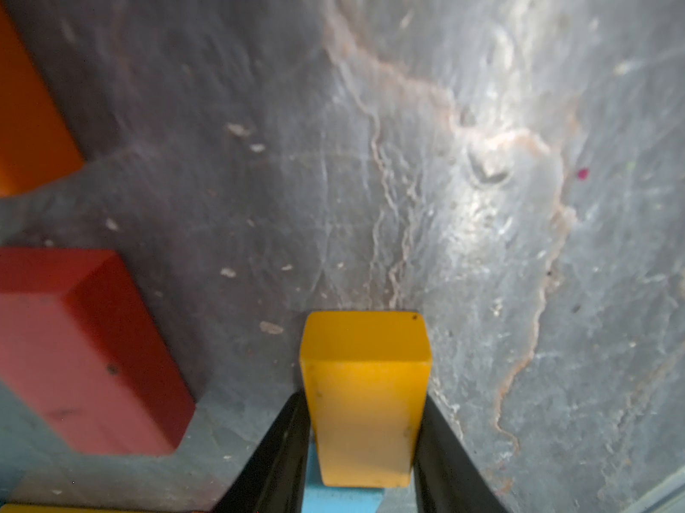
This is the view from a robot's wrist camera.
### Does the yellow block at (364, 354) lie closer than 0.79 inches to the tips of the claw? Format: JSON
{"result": false}

